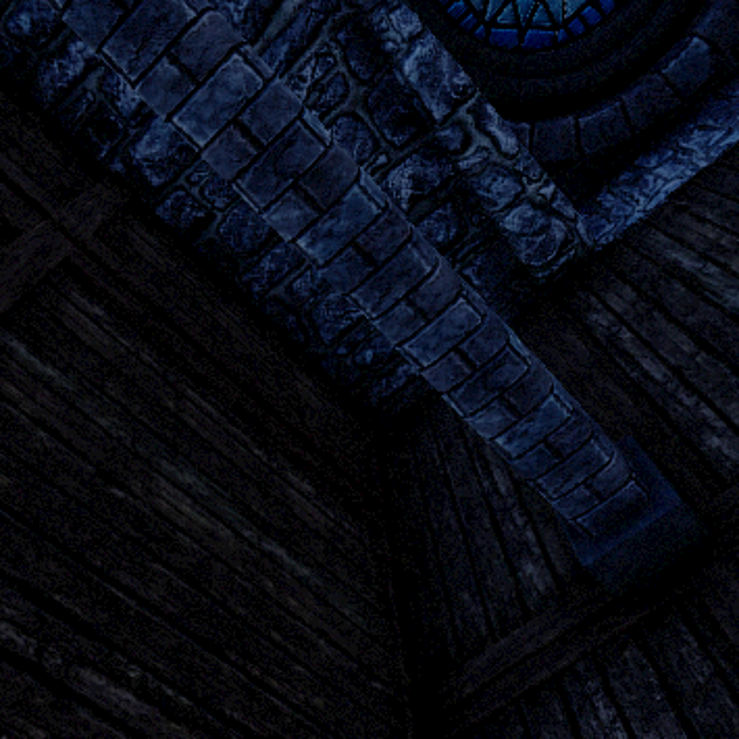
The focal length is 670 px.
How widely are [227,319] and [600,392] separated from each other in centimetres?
263

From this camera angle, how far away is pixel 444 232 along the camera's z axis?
5333mm

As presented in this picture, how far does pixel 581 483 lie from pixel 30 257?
289 cm

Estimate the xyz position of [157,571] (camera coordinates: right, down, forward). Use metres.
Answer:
(-0.86, 0.80, 2.72)

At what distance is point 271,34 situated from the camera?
4.54 m

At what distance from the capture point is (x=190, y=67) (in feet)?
6.99

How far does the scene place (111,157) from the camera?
486cm

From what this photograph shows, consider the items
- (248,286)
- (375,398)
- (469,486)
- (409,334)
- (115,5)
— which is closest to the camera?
(115,5)

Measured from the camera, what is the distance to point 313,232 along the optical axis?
244 centimetres

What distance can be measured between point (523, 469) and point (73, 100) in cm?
407

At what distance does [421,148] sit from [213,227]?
68.9 inches

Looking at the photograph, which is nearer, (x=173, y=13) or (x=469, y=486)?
(x=173, y=13)

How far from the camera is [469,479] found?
4795mm

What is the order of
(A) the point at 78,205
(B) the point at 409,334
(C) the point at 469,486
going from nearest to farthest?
(B) the point at 409,334 < (A) the point at 78,205 < (C) the point at 469,486

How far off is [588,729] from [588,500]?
0.98m

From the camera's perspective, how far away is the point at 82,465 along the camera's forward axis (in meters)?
2.75

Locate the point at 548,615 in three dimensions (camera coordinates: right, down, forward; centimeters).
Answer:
(91, 123, 357)

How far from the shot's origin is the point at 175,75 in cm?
214

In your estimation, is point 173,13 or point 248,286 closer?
point 173,13

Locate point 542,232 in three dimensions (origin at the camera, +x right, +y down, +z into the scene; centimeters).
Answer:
(133, -108, 513)

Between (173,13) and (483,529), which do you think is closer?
(173,13)

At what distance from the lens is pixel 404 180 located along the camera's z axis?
511 centimetres

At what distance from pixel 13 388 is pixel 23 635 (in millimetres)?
1033
